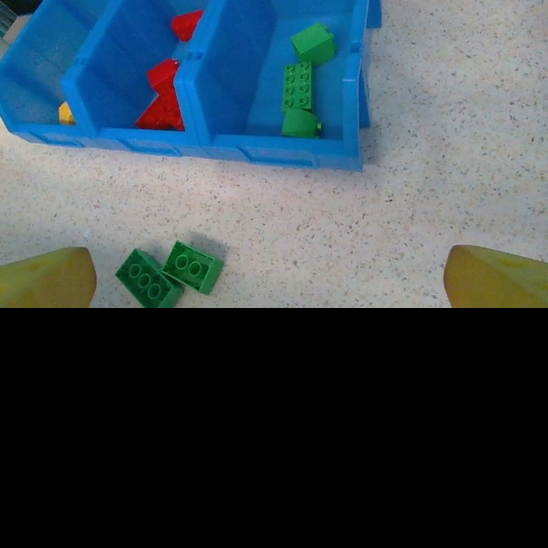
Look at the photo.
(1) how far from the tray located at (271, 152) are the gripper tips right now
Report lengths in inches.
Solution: 9 in.
